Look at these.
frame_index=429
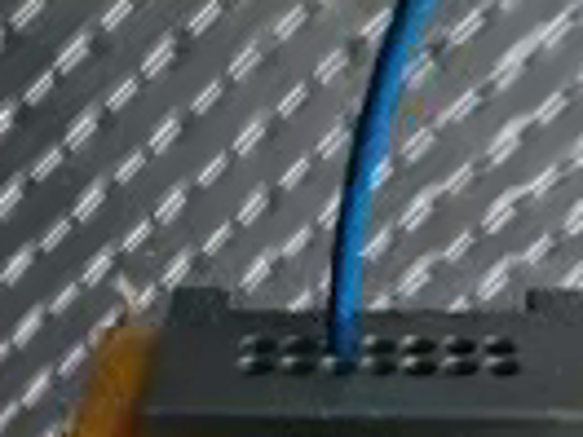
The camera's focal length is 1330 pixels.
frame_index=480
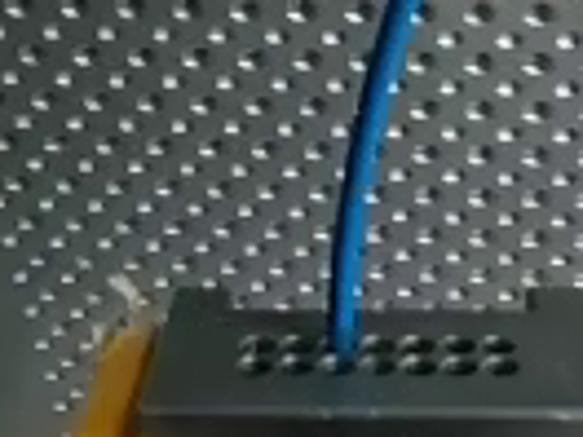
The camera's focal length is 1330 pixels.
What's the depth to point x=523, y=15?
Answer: About 43.9 cm
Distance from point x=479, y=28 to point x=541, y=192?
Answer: About 7.7 cm
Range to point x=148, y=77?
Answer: About 48.0 cm
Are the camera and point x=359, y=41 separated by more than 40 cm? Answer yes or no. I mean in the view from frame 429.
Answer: No
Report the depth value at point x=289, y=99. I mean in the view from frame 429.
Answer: About 31.5 cm
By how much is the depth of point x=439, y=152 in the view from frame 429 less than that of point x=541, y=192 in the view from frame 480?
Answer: 17.2 cm
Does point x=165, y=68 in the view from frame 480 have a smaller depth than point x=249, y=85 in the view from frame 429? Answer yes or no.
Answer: No
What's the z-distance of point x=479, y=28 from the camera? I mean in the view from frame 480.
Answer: About 44.5 cm
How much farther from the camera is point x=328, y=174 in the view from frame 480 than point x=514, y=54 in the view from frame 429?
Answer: 19.2 cm
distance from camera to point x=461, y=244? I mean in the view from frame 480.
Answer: About 51.0 cm
